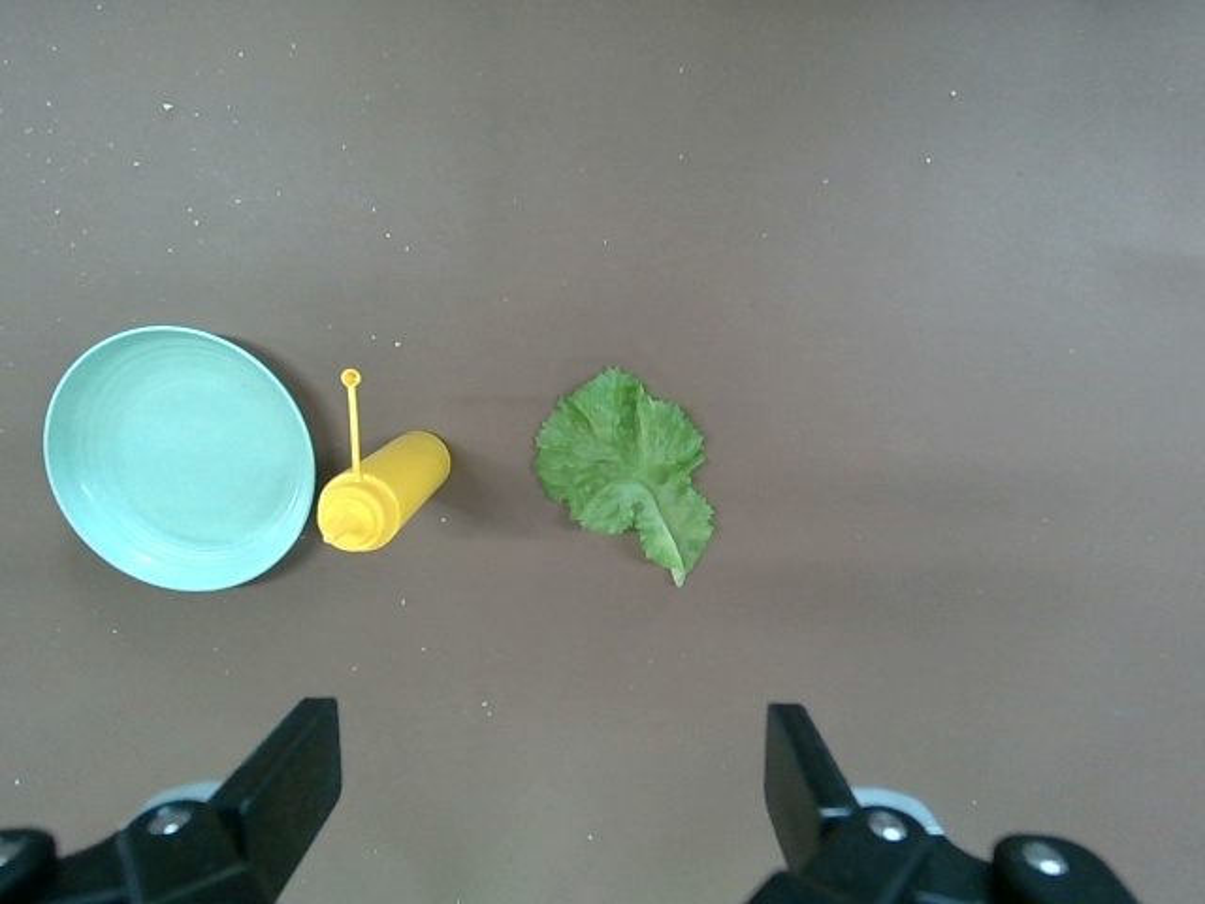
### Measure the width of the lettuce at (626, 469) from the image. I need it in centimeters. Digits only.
14.5

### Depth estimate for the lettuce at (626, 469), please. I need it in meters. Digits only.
0.543

